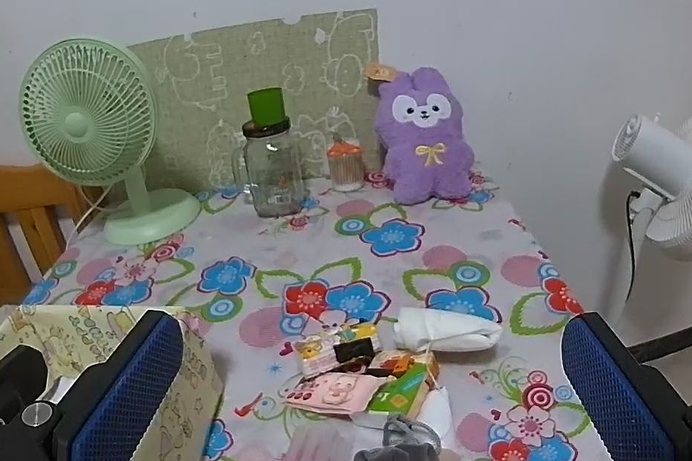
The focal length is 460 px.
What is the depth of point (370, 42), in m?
0.733
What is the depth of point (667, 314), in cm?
106.2
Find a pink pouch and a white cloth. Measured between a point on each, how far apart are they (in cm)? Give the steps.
Pink pouch: pixel (335, 392), depth ≈ 33.4 cm
White cloth: pixel (421, 328), depth ≈ 34.9 cm
Difference across the image ≈ 8.4 cm
Depth difference = 34.9 - 33.4 = 1.5 cm
Straight-line distance = √(difference across the image² + depth difference²) = √(8.4² + 1.5²) = 8.5 cm
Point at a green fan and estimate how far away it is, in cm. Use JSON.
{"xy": [86, 100], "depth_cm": 50.6}
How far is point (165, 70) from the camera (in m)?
0.721
